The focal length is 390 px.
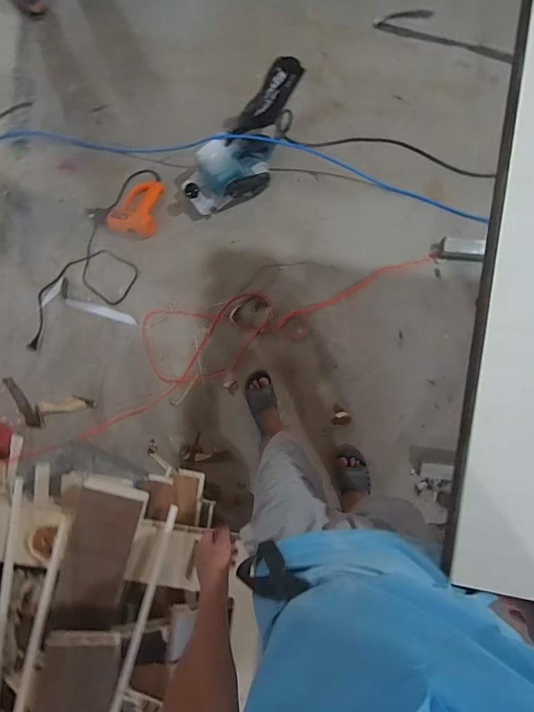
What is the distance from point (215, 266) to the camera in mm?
1463

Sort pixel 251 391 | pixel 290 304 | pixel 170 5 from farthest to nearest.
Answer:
pixel 170 5
pixel 290 304
pixel 251 391

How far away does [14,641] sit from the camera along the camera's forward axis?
3.174 ft

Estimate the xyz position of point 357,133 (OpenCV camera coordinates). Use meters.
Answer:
(0.358, -0.875, 1.546)

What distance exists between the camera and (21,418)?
146.6 centimetres

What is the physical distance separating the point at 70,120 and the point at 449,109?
1425 millimetres

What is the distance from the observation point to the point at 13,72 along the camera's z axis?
1635mm

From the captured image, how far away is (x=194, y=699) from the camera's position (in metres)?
0.395

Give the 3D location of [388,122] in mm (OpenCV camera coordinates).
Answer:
(472, -903, 1520)

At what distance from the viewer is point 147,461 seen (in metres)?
1.422

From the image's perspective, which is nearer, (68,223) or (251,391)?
(251,391)

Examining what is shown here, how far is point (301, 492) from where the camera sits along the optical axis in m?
0.698

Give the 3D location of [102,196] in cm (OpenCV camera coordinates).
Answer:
(-62.9, -60.6, 150.6)

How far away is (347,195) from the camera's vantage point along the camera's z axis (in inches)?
55.57

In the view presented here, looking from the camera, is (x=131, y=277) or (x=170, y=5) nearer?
(x=131, y=277)

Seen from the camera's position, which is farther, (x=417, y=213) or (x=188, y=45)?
(x=188, y=45)

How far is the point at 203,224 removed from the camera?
4.718ft

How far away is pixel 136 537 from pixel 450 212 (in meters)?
1.344

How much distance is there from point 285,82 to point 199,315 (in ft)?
2.607

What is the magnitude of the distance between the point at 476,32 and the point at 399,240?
2.726 feet

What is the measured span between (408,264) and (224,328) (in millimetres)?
687

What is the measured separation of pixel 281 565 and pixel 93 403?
46.68 inches

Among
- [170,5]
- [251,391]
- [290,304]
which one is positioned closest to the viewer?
[251,391]
